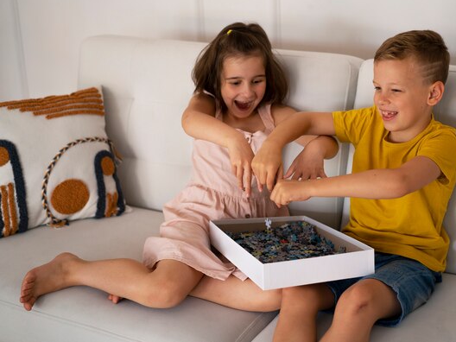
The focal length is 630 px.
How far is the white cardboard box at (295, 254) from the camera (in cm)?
149.4
